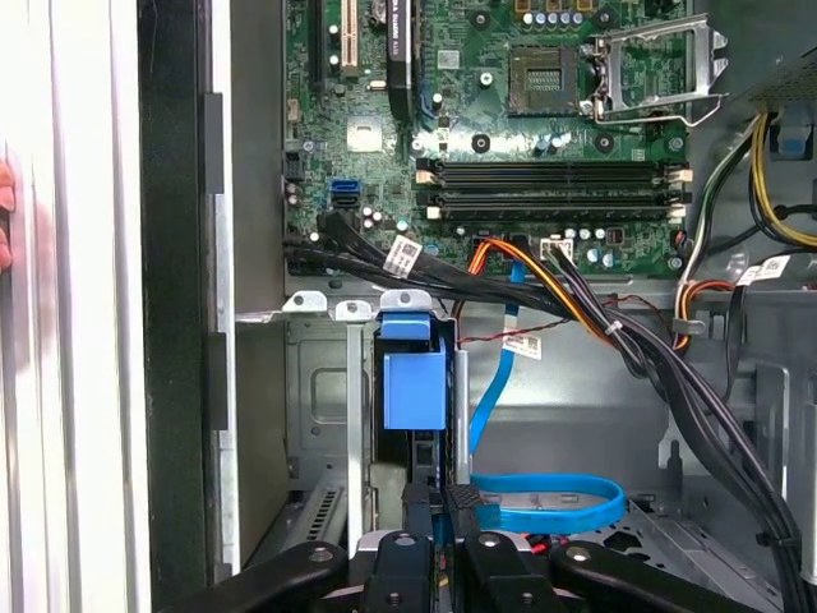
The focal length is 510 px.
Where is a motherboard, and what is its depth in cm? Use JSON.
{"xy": [443, 127], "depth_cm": 30.9}
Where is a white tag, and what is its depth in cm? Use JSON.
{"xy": [404, 254], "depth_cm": 24.0}
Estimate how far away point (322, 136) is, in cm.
31.0
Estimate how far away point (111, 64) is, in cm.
33.1
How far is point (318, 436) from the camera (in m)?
0.33
